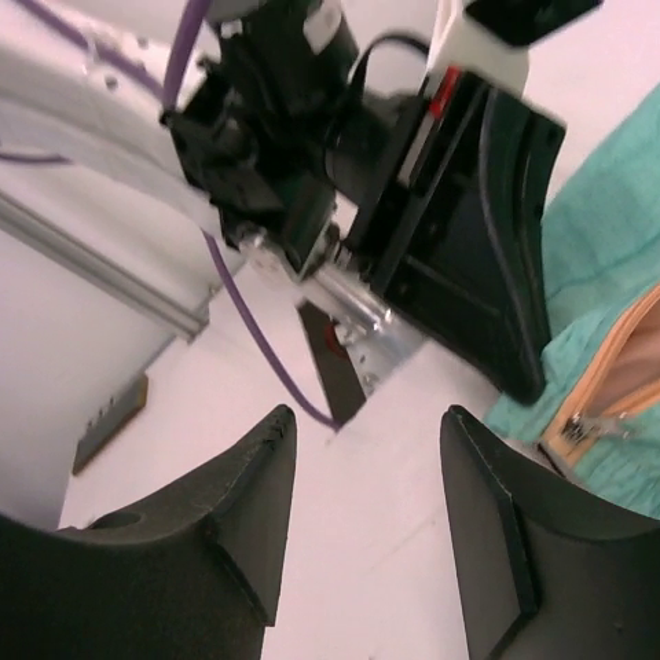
- the zipper at (x=571, y=433) horizontal side vs hand: right
